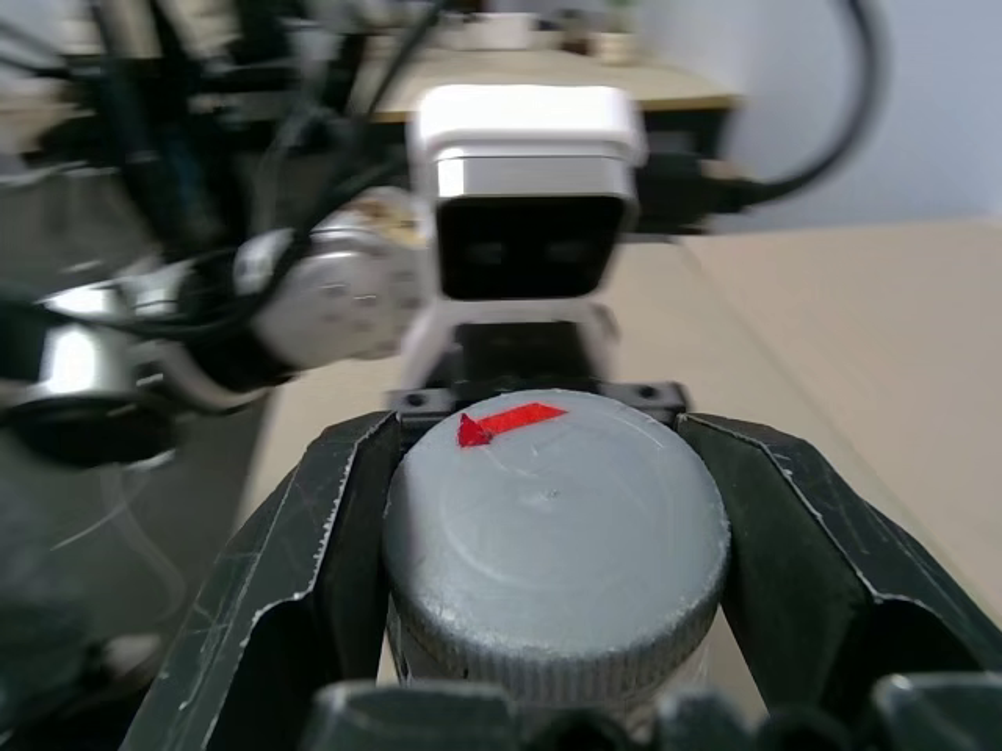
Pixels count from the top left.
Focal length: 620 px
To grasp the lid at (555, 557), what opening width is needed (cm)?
4.4 cm
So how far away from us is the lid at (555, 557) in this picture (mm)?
77 mm
